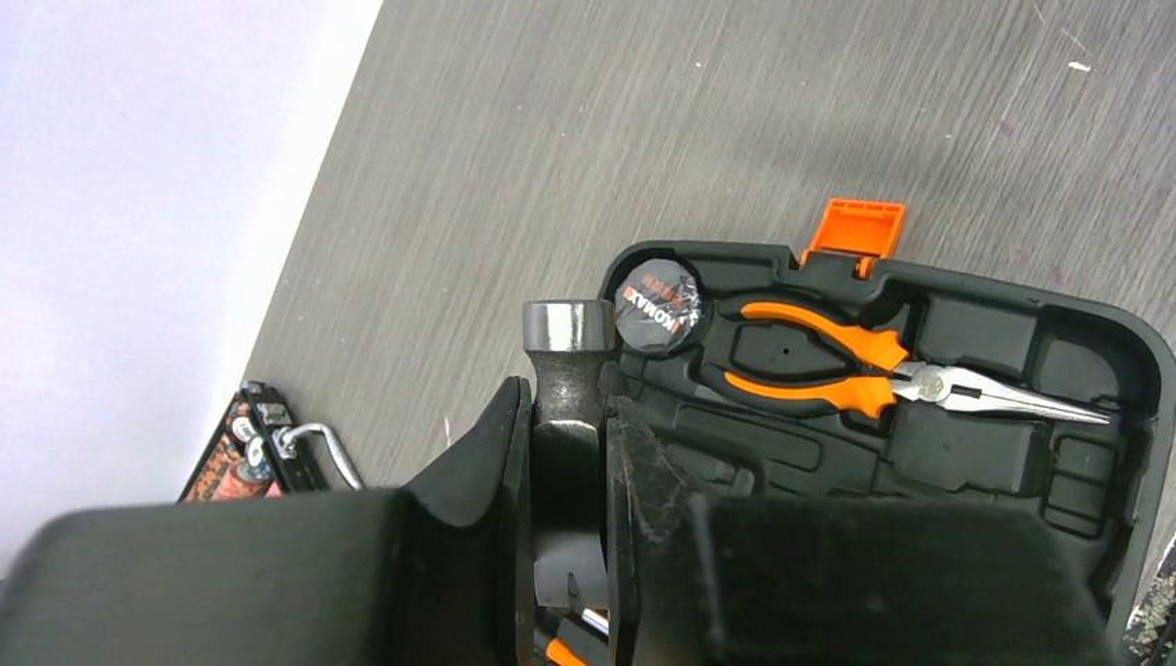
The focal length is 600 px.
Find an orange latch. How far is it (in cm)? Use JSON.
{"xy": [859, 229], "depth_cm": 29.4}
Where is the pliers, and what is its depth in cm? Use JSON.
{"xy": [953, 387], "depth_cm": 24.8}
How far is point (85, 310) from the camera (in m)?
0.55
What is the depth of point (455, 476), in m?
0.09
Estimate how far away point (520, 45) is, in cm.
48.0
